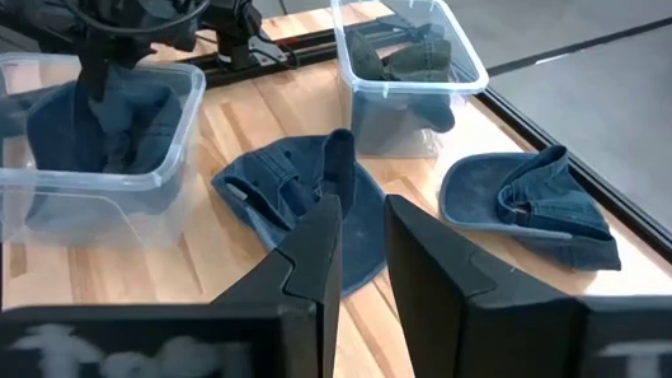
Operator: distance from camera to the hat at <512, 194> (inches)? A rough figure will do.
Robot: approx. 22 inches
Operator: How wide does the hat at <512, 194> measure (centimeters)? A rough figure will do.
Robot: approx. 21 centimeters
